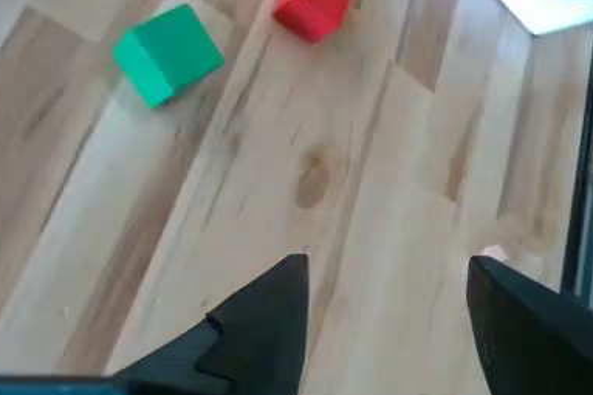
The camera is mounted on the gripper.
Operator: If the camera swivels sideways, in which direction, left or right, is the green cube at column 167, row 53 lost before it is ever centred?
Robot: right
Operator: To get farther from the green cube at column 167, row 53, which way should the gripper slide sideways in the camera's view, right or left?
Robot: right
